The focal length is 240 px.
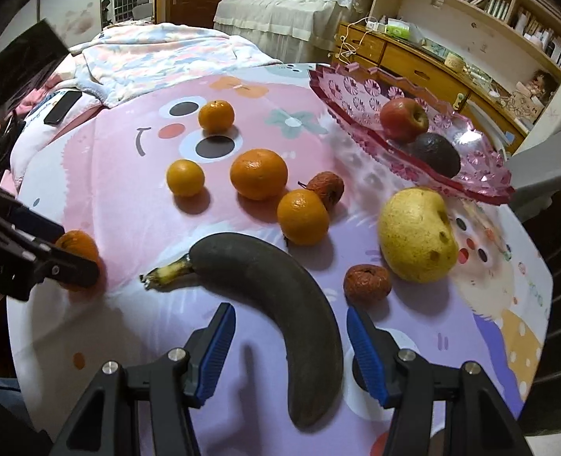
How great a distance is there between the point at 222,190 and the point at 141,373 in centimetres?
16.2

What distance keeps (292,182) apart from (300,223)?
7.2 centimetres

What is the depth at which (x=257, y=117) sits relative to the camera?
0.907ft

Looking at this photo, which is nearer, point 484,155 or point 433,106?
point 484,155

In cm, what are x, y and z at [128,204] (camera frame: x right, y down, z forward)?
(-13.5, -2.3, 18.3)

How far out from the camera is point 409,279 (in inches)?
5.84

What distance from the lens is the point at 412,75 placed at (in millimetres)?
861

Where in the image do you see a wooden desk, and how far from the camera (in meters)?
[408, 62], 0.840 meters

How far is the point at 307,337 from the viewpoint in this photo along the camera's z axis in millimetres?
118

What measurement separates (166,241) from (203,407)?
0.120 m

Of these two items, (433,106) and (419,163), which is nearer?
(419,163)

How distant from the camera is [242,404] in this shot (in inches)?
4.37

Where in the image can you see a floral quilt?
[153,50]

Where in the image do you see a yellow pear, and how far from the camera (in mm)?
(417, 234), 134 mm

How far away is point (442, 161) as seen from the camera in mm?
208

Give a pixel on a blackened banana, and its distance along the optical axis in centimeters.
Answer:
(282,293), 13.0 centimeters

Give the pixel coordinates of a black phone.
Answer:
(62, 107)

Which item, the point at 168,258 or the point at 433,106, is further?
the point at 433,106

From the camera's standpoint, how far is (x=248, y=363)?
4.98 inches

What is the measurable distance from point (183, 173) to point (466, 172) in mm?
325

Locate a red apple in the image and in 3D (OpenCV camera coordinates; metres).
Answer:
[404,119], at (0.146, -0.134, 0.240)

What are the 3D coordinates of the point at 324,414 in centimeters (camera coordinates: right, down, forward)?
(2.3, 10.2, 10.0)

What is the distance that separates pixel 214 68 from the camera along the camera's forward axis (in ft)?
2.182
